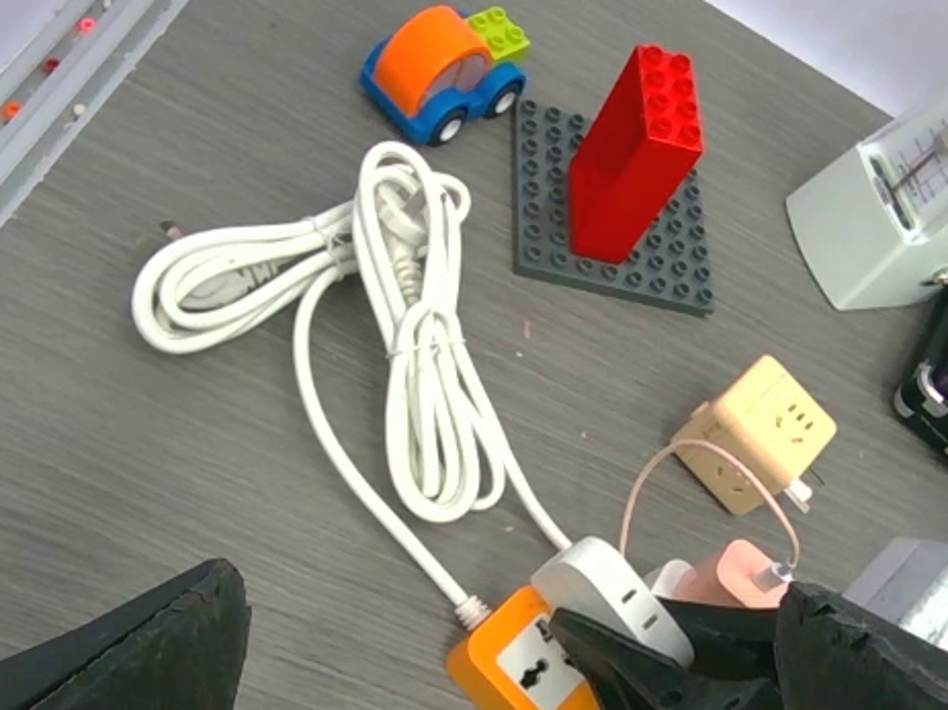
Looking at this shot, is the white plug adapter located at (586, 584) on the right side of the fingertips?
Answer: Yes.
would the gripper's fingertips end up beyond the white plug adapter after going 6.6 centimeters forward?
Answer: No.
